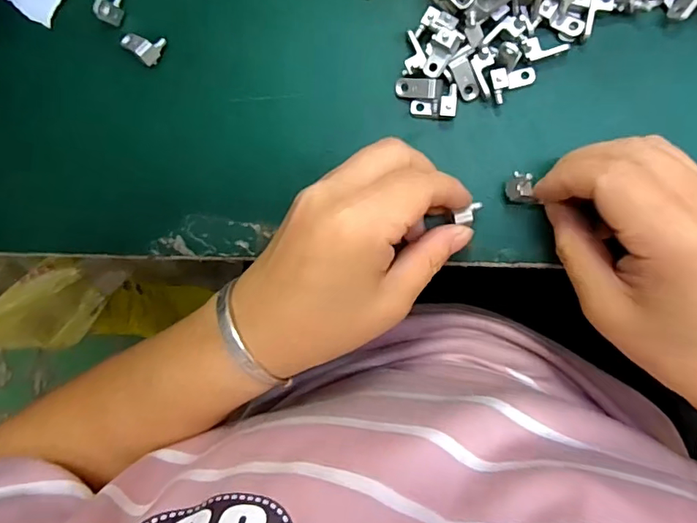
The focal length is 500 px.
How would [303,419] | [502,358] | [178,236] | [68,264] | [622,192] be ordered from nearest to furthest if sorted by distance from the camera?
1. [622,192]
2. [303,419]
3. [178,236]
4. [502,358]
5. [68,264]

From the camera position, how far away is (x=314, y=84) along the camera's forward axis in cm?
26.5

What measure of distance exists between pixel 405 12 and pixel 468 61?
46 mm

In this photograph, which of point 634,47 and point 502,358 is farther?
point 502,358

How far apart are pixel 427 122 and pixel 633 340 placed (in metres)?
0.140

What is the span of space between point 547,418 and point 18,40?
36.4 centimetres

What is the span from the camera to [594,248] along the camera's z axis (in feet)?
0.712

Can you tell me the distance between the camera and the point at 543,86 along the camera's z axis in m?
0.245

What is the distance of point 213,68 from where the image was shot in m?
0.274

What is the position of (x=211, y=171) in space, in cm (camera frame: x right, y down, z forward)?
(-8.2, -5.6, 29.6)

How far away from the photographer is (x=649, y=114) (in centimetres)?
24.2

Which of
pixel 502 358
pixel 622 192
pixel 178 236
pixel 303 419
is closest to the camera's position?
pixel 622 192

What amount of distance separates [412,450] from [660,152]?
16.3cm

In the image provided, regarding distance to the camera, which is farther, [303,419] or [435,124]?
[435,124]

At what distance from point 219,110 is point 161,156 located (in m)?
0.048

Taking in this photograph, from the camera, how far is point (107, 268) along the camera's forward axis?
0.583 meters

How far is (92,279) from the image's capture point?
0.590 meters

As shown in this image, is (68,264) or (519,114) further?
(68,264)

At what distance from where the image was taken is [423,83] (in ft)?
0.802

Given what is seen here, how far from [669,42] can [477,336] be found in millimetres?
200

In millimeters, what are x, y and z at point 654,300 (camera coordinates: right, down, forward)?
(117, 14, 190)

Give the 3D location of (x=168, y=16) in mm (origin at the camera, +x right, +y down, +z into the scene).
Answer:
(-103, -141, 270)

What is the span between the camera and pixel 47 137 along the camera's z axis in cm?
30.0
